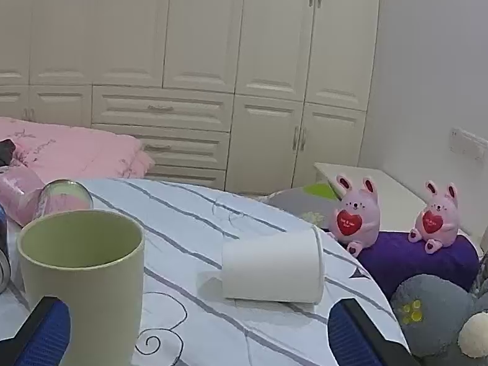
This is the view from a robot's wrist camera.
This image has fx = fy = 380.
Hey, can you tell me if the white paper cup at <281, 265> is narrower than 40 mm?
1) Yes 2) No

2) No

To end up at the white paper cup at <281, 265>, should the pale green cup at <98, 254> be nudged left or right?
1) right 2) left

1) right

